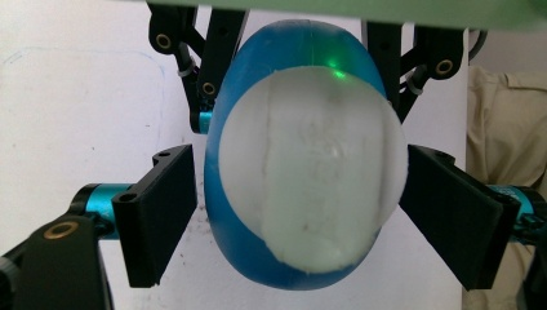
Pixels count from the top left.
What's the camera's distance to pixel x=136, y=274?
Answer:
0.072 m.
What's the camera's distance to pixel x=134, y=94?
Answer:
0.285 m.
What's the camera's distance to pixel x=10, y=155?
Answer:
0.284 m.
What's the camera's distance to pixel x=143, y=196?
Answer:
0.069 m.
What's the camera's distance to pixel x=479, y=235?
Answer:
0.068 m.
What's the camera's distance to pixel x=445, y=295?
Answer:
0.256 m.
